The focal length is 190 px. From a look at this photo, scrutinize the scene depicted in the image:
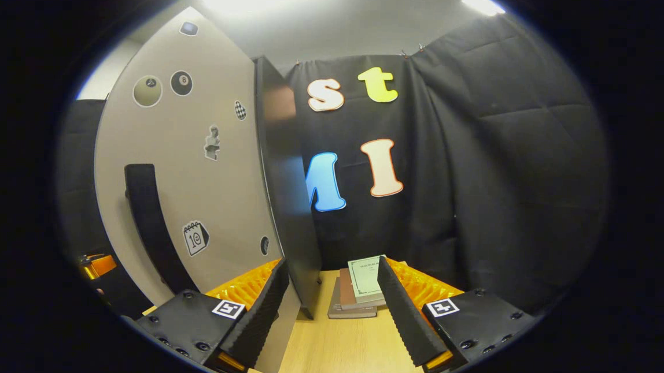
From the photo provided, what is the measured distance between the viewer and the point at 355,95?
85.7 cm

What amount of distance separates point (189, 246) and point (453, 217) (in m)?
0.967

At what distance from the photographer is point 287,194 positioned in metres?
0.461

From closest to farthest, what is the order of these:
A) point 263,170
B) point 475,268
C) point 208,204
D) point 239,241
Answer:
point 208,204, point 239,241, point 263,170, point 475,268

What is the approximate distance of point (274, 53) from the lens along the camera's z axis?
88.7cm

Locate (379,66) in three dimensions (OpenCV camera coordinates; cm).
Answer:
(28.3, -81.9, 86.1)

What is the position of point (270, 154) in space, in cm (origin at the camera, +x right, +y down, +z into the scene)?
(-13.3, -8.0, 38.3)

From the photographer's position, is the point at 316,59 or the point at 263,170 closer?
the point at 263,170

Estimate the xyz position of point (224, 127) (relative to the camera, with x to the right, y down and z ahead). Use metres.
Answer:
(-0.176, -0.109, 0.253)

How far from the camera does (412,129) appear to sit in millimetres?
844

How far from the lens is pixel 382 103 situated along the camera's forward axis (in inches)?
33.79

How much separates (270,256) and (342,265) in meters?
0.639

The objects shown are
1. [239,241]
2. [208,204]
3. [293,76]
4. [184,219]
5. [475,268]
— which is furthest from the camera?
[293,76]

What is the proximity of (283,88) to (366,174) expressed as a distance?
0.562 m

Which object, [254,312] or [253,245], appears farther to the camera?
[253,245]

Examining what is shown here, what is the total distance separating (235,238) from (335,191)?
2.032ft

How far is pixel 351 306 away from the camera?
492mm

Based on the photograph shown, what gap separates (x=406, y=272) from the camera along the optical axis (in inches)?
4.43

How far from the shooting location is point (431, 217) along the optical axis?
80.5cm

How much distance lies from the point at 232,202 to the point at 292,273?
267mm

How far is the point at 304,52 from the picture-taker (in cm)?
89.3

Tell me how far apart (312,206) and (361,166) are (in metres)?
0.313

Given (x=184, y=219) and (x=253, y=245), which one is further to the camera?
(x=253, y=245)
